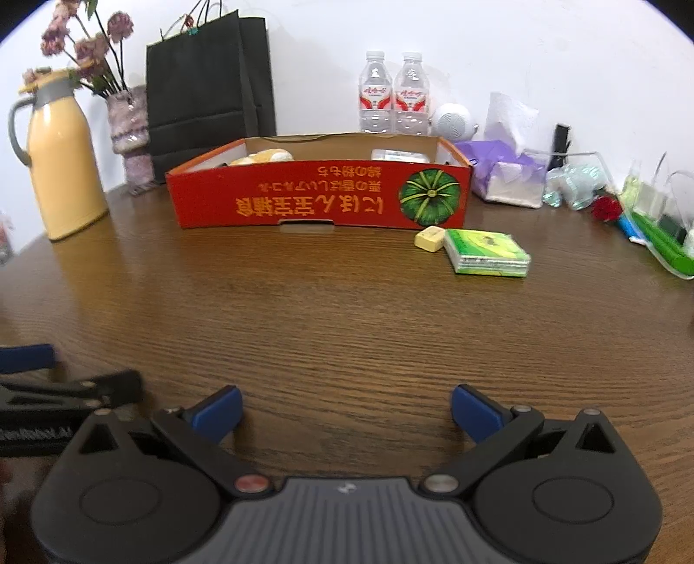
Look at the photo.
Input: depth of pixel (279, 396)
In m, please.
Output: Roughly 0.158 metres from the viewpoint.
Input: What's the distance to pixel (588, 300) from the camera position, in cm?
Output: Roughly 21.7 centimetres from the viewpoint.
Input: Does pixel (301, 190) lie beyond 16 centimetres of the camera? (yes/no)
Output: yes
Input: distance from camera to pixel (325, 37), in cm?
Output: Roughly 43.9 centimetres.
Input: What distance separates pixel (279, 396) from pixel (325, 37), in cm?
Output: It comes to 62.7 centimetres.
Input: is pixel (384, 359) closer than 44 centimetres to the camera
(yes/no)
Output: yes
